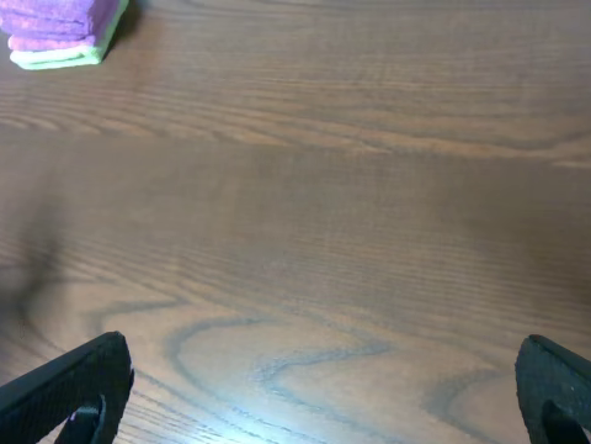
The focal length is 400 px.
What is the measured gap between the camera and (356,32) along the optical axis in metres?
0.46

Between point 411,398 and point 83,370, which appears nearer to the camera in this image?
point 83,370

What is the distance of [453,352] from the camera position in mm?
301

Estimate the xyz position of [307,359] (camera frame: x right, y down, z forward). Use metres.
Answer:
(0.010, 0.114, 0.333)

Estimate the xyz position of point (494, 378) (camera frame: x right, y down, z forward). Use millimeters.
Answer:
(147, 115, 285)

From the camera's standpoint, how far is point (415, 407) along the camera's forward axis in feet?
0.96

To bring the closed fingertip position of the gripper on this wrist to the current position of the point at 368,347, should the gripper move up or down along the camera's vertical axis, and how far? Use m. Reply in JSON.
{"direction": "down", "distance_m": 0.067}

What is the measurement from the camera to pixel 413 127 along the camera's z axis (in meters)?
0.39

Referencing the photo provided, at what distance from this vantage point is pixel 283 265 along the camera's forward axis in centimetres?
37.3

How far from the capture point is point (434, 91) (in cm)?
39.9

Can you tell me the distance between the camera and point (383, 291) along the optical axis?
13.21 inches

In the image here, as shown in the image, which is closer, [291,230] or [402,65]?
[291,230]

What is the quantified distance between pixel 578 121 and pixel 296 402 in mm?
346

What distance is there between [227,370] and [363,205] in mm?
191

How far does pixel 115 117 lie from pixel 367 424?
465mm

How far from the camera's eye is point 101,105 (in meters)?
0.54

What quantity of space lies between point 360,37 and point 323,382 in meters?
0.37

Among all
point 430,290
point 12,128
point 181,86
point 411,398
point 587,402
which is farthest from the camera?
point 12,128

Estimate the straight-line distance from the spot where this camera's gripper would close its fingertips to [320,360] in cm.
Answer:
24.8

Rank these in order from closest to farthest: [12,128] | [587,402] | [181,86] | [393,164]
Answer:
[587,402] < [393,164] < [181,86] < [12,128]

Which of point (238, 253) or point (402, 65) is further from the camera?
point (402, 65)

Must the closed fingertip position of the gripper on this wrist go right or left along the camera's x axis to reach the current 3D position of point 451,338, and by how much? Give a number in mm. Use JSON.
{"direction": "right", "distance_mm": 117}

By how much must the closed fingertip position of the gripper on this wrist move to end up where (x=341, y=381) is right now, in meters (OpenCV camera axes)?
(0.032, 0.093, 0.223)

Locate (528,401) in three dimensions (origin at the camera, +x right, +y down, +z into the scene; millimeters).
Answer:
(53, 41, 87)

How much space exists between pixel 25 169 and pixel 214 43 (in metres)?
0.30

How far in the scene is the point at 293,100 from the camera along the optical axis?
0.45m

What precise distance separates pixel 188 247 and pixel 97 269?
0.11m
